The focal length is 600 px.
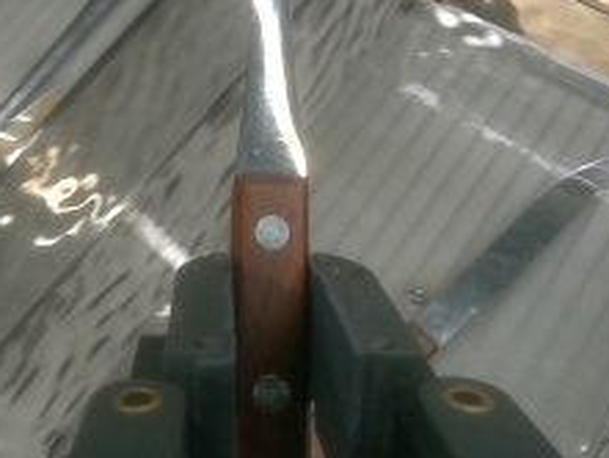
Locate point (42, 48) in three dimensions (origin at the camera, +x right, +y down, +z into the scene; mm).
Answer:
(-120, -83, 265)

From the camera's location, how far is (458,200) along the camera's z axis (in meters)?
0.245

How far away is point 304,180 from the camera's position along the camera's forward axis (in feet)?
0.288

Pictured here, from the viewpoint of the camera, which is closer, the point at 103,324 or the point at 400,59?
the point at 103,324

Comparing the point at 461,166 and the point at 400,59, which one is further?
the point at 400,59

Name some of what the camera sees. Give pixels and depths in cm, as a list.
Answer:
- wood-handled fork (268,274): 8.7 cm
- knife (516,249): 23.8 cm

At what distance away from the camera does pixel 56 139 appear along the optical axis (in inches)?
6.65

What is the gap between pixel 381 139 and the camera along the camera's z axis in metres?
0.255

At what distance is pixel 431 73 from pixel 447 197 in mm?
59

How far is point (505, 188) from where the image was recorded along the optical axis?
0.248 m

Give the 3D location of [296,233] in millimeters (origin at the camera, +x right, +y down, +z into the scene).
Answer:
(-1, 1, 87)

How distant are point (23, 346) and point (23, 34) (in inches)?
7.19

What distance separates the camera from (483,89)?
267mm

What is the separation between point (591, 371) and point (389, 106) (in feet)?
0.413

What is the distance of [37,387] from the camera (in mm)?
163

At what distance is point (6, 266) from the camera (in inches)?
6.94

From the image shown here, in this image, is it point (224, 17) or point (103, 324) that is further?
point (224, 17)
